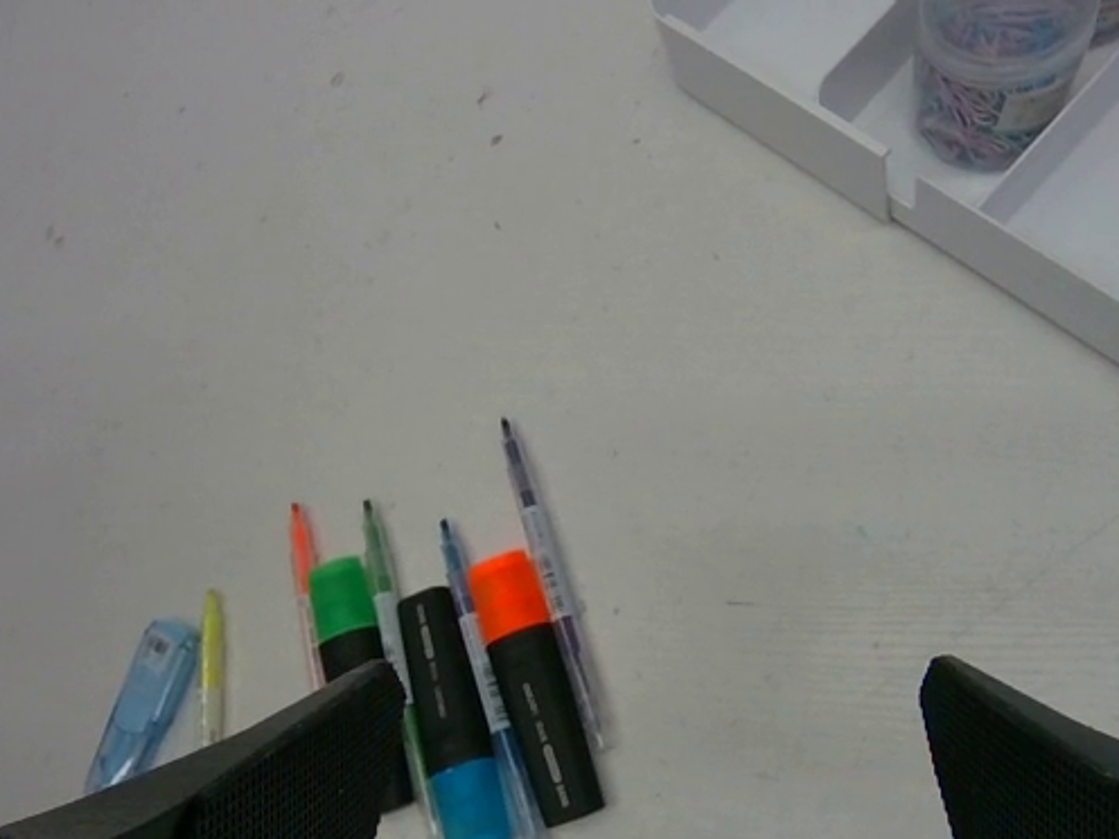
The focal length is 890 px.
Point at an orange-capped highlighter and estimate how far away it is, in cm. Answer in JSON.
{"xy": [513, 614], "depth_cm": 34.0}
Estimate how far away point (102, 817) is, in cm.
8.5
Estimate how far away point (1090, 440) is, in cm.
31.4
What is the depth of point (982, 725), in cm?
12.5
